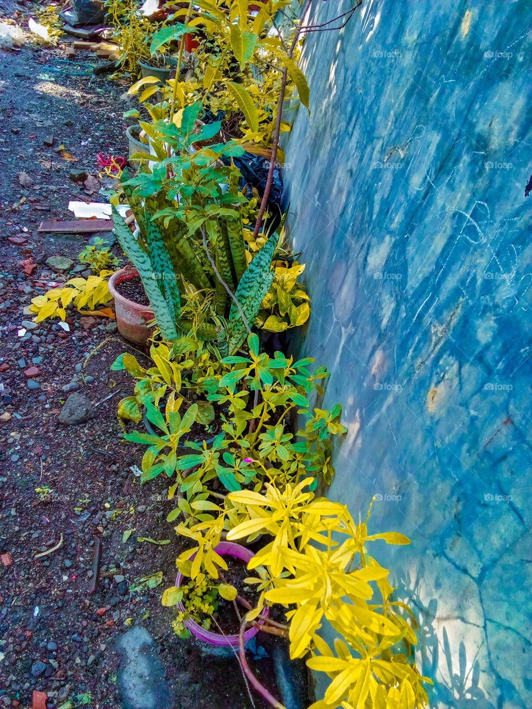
The true width of the pink plastic pot at (208, 633) is 0.7 ft.
In this photo, of the pink plastic pot at (208, 633) and the snake plant leaf at (146, 275), the more distant one is the snake plant leaf.
The vector from the snake plant leaf at (146, 275) to the terracotta clay pot at (129, 310) has a length of 1.0 ft.
